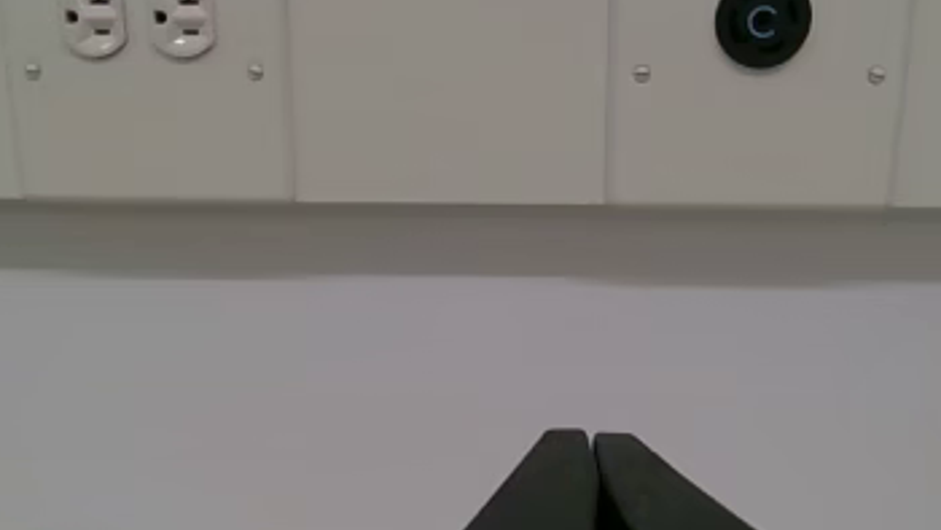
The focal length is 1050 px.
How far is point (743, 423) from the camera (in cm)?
51.4
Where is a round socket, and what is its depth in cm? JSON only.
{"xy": [762, 9], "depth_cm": 41.9}
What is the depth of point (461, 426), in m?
0.516
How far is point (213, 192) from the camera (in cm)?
44.4
